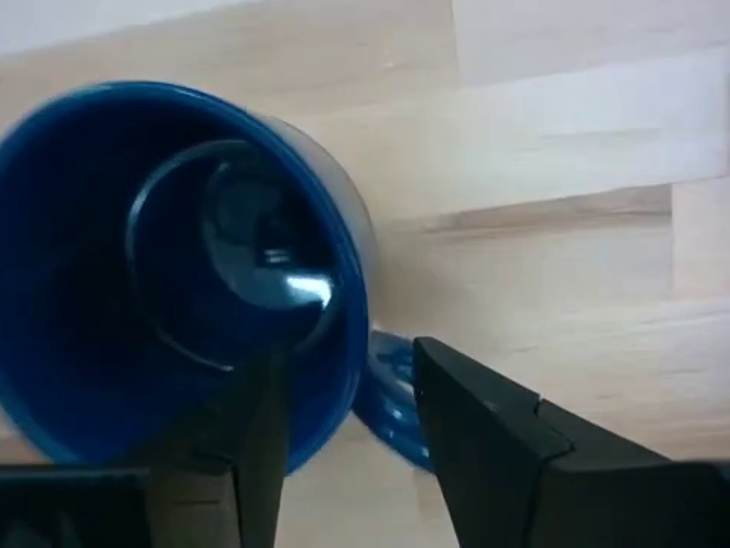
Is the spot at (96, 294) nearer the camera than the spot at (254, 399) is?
No

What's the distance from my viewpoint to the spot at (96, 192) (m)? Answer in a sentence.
The depth is 0.152 m.

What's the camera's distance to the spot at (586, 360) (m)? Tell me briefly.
Close to 0.202 m.

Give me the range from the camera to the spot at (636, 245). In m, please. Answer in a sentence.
It's 0.192 m away.

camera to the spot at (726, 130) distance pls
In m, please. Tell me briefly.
0.183 m from the camera.

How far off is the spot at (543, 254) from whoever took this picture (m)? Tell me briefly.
Depth: 0.194 m.

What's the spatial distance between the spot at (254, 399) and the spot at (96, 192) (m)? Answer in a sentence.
My estimate is 0.116 m.

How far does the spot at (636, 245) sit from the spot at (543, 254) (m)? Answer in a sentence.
The distance is about 0.033 m.

